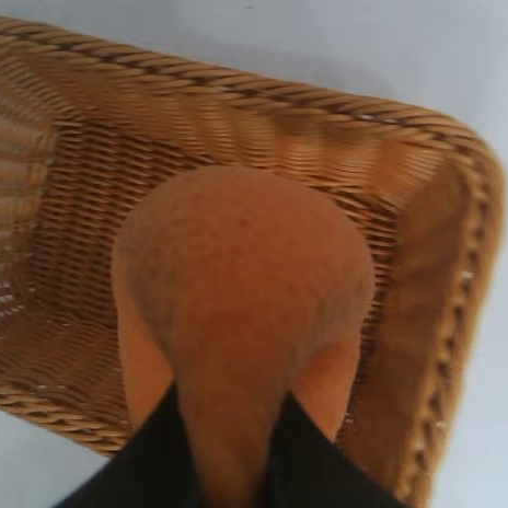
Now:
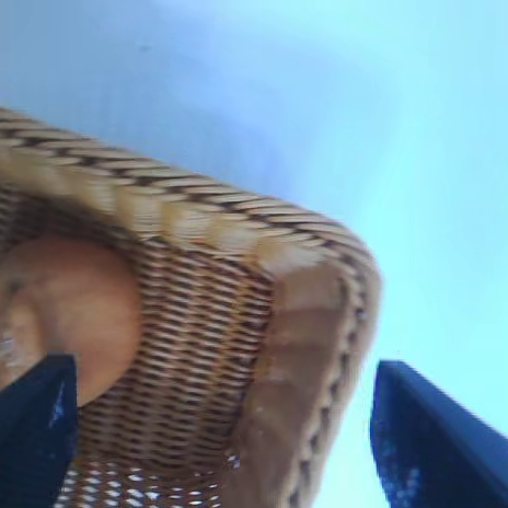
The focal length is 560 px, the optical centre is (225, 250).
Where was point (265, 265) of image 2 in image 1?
[384, 195]
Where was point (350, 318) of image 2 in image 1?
[475, 212]
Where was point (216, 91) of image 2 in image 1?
[335, 36]
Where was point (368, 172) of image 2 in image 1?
[498, 100]
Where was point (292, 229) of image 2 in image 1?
[406, 126]
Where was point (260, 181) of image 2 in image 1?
hidden
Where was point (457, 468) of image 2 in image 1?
on the gripper
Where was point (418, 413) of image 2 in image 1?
on the gripper
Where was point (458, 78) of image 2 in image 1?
out of view
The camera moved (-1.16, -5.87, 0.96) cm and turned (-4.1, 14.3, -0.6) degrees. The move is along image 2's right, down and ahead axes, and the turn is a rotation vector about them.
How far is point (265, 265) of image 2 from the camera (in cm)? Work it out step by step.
Match in image 1: (384, 195)
Lens distortion: small
Without the rotation = (384, 195) rotated by (4.1, -14.3, 0.6) degrees = (242, 158)
Parallax in y = 158 - 265 = -107 px
Pixels from centre = 158 - 250 = -92 px
Depth = (focal length · move down - pixels from centre · move ahead) / parallax = (560 · (-5.87) - (-92) · 0.96) / (-107) = (-3287.2 - (-88.32)) / (-107) = -3198.88 / (-107) = 29.9 cm
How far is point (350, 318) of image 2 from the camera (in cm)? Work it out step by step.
Match in image 1: (475, 212)
Lens distortion: small
Without the rotation = (475, 212) rotated by (4.1, -14.3, 0.6) degrees = (323, 177)
Parallax in y = 177 - 318 = -141 px
Pixels from centre = 177 - 250 = -73 px
Depth = (focal length · move down - pixels from centre · move ahead) / parallax = (560 · (-5.87) - (-73) · 0.96) / (-141) = (-3287.2 - (-70.08)) / (-141) = -3217.12 / (-141) = 22.8 cm
